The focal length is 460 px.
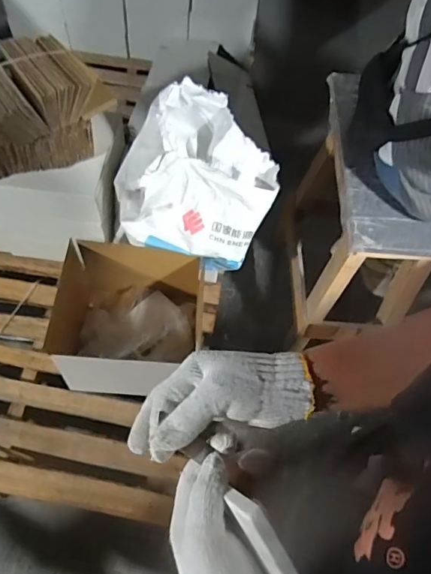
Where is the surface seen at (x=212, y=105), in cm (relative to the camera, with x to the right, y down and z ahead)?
(-0.9, -42.1, 107.2)

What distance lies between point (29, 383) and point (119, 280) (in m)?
0.373

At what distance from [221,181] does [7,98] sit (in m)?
0.512

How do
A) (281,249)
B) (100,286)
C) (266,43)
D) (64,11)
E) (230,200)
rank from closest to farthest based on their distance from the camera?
(230,200), (100,286), (281,249), (64,11), (266,43)

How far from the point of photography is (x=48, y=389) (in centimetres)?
118.7

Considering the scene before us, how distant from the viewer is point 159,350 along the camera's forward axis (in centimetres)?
121.9

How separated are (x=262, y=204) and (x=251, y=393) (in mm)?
716

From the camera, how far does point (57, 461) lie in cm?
111.5

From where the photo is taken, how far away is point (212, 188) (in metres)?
1.035

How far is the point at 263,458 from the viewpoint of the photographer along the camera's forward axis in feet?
1.219

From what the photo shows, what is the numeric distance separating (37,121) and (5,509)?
968mm

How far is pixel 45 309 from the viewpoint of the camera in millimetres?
1320

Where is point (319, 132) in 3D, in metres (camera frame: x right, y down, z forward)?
(0.400, -0.598, 1.804)

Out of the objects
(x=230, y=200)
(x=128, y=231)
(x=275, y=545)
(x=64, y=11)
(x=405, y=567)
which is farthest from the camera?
(x=64, y=11)

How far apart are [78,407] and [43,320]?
11.40 inches

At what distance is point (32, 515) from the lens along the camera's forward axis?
3.732ft

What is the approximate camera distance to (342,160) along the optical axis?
38.09 inches

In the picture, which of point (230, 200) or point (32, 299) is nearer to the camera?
point (230, 200)

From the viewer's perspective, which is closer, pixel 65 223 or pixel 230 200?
pixel 230 200

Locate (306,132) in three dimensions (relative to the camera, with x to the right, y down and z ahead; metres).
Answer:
(0.347, -0.590, 1.779)

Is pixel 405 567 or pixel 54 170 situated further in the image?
pixel 54 170

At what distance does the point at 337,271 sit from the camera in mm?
1062

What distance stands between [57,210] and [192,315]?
467 millimetres
